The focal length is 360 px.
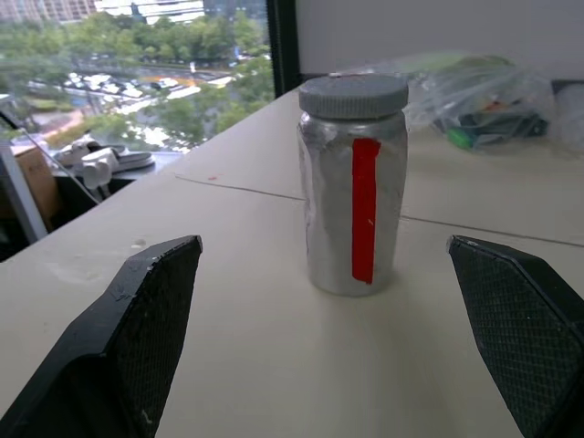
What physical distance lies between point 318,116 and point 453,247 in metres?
0.082

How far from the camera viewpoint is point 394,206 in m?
0.167

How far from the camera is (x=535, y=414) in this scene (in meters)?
0.065

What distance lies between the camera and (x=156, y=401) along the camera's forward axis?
0.070 meters

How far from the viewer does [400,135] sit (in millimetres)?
153

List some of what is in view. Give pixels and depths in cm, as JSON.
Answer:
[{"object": "jar", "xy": [354, 196], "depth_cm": 16.1}]

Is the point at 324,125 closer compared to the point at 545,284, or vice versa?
the point at 545,284

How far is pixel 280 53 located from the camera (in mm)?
746

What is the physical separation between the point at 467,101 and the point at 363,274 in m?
0.270

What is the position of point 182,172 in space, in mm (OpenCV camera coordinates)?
(-104, -46, 348)

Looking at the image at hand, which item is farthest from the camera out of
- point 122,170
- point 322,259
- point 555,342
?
point 122,170

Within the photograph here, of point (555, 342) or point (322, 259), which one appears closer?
point (555, 342)

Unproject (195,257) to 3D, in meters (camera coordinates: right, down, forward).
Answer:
(-0.025, 0.010, 0.095)

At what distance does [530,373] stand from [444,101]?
0.357 meters

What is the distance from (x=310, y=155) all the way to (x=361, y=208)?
33mm

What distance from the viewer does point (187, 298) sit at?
0.288 feet

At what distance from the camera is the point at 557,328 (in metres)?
0.062

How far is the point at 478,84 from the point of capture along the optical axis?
380 mm
